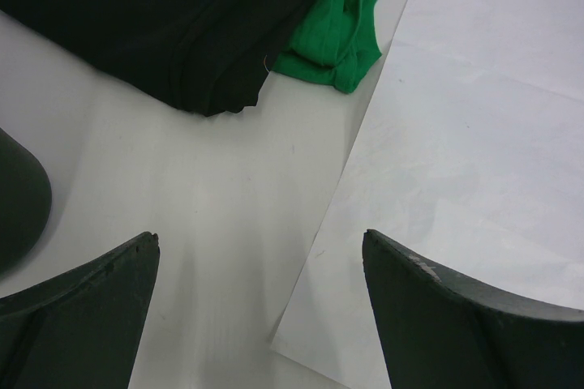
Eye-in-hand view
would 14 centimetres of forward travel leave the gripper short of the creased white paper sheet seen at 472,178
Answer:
No
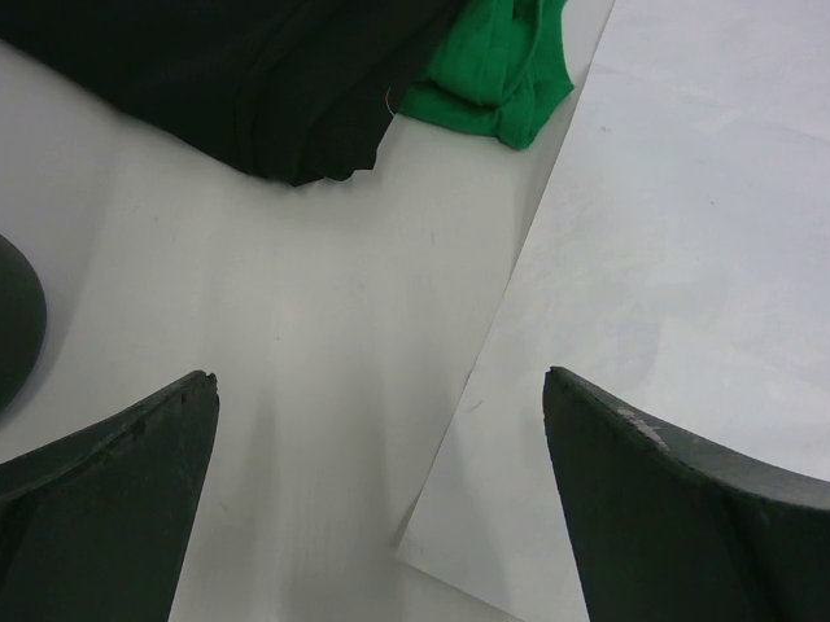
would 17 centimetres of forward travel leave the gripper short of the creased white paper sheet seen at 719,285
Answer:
No
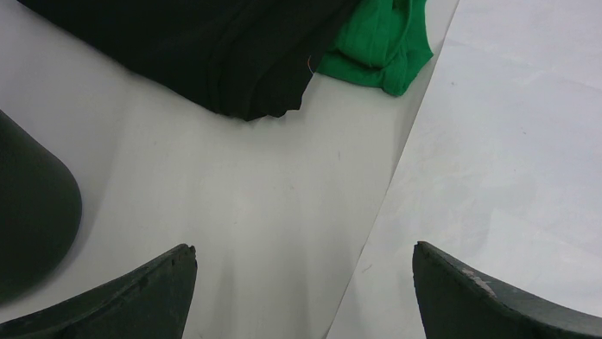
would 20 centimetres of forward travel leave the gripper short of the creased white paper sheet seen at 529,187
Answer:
No
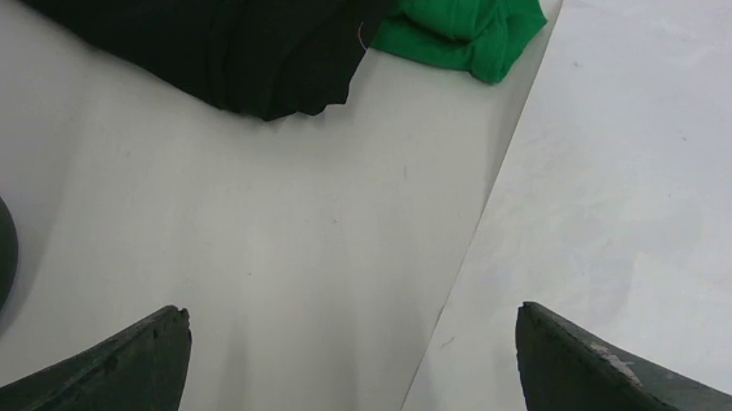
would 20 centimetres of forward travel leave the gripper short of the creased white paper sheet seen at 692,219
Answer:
No
